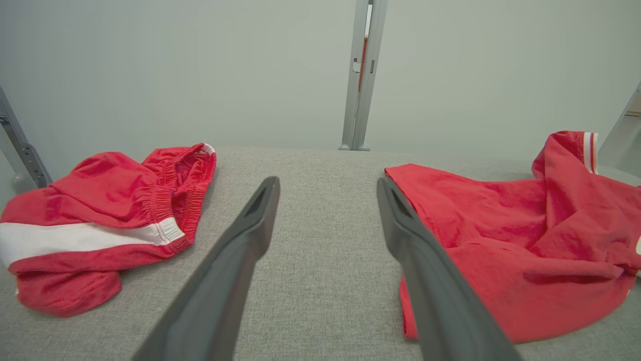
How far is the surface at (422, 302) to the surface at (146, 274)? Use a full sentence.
The estimated distance from the surface at (146, 274) to the surface at (422, 302) is 0.241 m.

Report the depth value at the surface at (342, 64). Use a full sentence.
The distance from the camera to the surface at (342, 64) comes out to 0.678 m.

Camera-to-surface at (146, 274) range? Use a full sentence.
From the viewpoint of this photo, the surface at (146, 274) is 0.212 m away.

